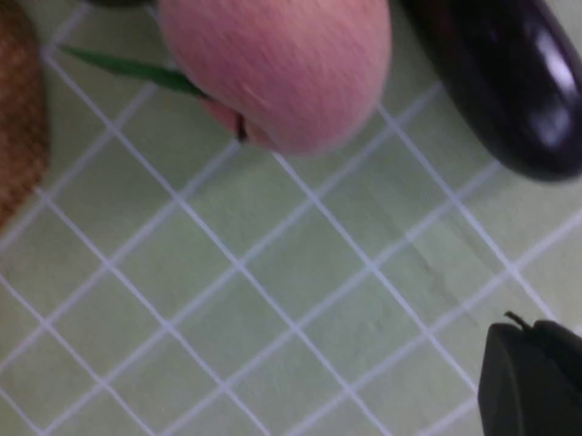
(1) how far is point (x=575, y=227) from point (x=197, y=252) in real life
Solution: About 16.4 cm
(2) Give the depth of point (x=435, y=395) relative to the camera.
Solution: About 24.9 cm
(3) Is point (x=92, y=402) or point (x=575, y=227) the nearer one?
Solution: Point (x=575, y=227)
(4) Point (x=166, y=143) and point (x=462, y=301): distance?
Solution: About 14.7 cm
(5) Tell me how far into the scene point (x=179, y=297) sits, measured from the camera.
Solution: About 25.4 cm
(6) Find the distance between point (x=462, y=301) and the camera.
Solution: About 24.0 cm
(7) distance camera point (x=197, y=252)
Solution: About 24.9 cm
